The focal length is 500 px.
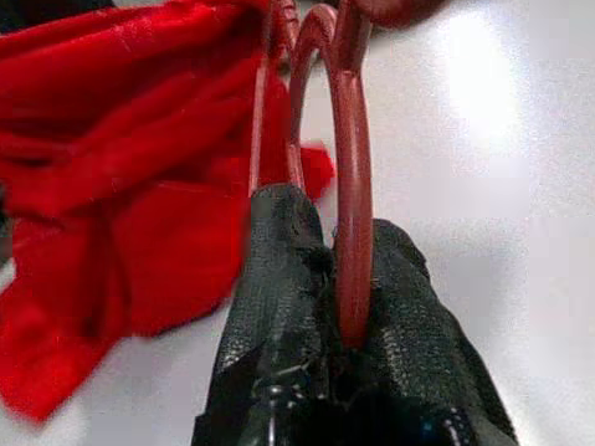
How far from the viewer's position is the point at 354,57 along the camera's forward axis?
0.211 ft

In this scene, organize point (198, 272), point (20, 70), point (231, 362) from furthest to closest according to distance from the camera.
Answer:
point (198, 272) → point (20, 70) → point (231, 362)

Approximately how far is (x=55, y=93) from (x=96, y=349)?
19.1cm

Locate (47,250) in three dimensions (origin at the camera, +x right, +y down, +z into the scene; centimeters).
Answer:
(-15.3, 1.7, 30.5)

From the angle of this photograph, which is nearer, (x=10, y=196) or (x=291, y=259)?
(x=291, y=259)

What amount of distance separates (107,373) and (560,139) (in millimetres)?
328

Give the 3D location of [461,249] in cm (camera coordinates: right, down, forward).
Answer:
(8.9, 1.4, 27.1)

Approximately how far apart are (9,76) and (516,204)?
27.2cm

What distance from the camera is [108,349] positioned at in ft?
1.175

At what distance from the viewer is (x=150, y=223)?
303 mm

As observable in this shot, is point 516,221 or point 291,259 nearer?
point 291,259

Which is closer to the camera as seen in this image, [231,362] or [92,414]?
[231,362]

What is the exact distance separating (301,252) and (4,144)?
0.242 m

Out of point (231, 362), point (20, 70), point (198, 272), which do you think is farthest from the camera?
point (198, 272)

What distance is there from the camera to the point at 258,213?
0.294 feet

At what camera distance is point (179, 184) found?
0.987ft

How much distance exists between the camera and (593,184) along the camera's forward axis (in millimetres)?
263

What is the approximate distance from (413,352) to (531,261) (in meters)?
0.209

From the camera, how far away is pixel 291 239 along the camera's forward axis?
77 millimetres

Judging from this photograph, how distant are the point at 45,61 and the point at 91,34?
0.026m

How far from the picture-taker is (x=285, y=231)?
79 millimetres

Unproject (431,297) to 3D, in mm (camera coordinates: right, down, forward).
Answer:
(18, 10, 67)

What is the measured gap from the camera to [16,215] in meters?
0.288
